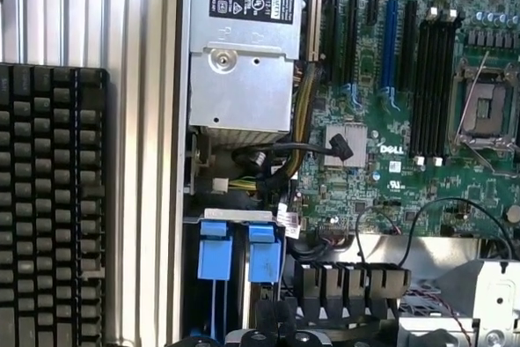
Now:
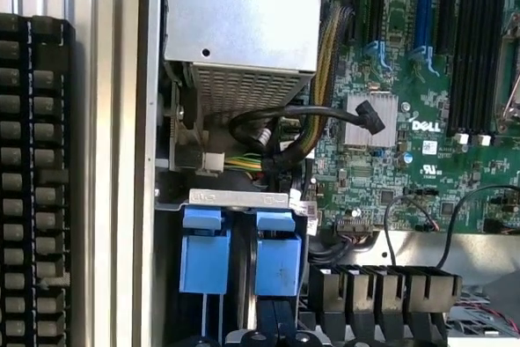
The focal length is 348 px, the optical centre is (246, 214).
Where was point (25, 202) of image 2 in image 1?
[72, 212]
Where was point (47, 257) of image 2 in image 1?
[88, 255]
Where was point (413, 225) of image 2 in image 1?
[382, 229]
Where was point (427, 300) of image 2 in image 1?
[384, 289]
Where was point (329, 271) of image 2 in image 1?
[308, 266]
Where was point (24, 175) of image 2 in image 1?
[71, 191]
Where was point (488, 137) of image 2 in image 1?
[440, 159]
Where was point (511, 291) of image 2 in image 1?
[455, 282]
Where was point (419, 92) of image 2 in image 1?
[385, 122]
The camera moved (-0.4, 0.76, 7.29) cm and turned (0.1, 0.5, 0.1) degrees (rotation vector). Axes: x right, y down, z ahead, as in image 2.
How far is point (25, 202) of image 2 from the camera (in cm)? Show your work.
Same point in image 1: (72, 212)
Lens distortion: small
Without the rotation = (72, 212) rotated by (-0.1, -0.5, -0.1) degrees = (68, 213)
Parallax in x = 68 - 25 = 43 px
Pixels from centre = 68 - 246 = -178 px
Depth = (focal length * move right - pixels from centre * move ahead) / parallax = (348 * (-0.4) - (-178) * 7.29) / 43 = (-139.2 - (-1297.62)) / 43 = 1158.42 / 43 = 26.9 cm
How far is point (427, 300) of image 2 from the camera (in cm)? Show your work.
Same point in image 1: (384, 289)
Lens distortion: small
Without the rotation = (384, 289) rotated by (-0.1, -0.5, -0.1) degrees = (381, 289)
Parallax in x = 381 - 427 = -46 px
Pixels from centre = 381 - 246 = 135 px
Depth = (focal length * move right - pixels from centre * move ahead) / parallax = (348 * (-0.4) - 135 * 7.29) / (-46) = (-139.2 - 984.15) / (-46) = -1123.35 / (-46) = 24.4 cm
